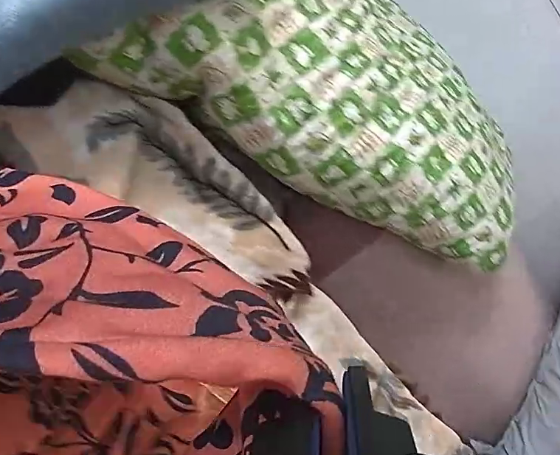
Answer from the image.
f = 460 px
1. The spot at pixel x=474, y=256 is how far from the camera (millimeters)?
approximately 521 mm
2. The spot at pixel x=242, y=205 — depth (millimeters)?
approximately 474 mm
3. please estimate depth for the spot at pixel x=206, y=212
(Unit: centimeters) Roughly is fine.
approximately 46 cm
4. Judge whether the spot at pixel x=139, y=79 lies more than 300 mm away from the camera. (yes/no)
yes
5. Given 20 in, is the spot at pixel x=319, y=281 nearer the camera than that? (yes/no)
no
